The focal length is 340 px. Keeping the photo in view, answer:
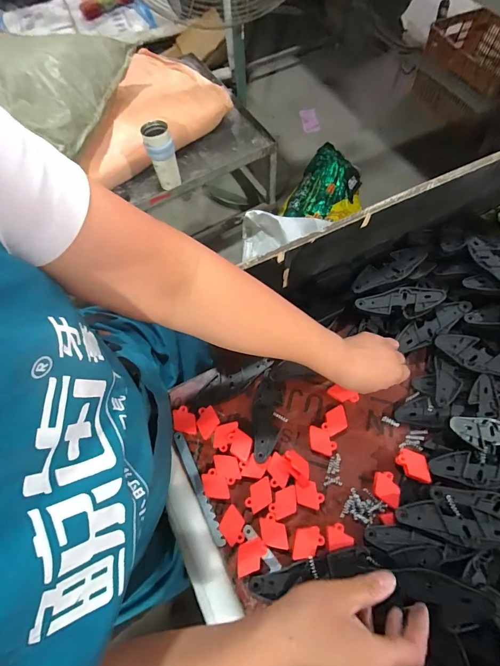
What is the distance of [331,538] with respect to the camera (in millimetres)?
404

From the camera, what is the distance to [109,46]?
1061 mm

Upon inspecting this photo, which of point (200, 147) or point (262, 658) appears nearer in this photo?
point (262, 658)

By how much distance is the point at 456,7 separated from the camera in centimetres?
193.9

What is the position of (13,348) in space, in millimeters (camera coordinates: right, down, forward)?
(-123, 8, 176)

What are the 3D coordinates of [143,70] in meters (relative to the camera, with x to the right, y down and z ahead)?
(-0.407, -1.006, 1.297)

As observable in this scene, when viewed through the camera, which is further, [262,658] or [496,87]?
[496,87]

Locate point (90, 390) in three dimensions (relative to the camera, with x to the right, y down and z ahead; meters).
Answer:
(-0.110, 0.040, 0.233)

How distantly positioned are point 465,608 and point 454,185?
0.489 meters

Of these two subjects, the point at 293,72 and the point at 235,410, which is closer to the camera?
the point at 235,410

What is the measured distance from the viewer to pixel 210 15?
7.039ft

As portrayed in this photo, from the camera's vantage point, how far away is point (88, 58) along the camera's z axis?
1024 millimetres

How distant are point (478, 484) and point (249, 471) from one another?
0.275m

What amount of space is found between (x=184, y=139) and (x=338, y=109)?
106.0 cm

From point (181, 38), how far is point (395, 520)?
2570mm

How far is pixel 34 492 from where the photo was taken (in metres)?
0.197

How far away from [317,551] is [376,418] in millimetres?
182

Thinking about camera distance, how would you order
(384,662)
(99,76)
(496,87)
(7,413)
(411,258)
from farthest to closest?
(496,87) > (99,76) > (411,258) > (384,662) > (7,413)

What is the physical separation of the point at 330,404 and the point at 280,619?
0.257 meters

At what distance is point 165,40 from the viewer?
2.029 metres

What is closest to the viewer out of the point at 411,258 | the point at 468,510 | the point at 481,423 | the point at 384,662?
the point at 384,662

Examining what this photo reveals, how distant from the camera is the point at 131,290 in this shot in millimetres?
263

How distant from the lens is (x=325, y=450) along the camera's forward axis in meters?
0.446
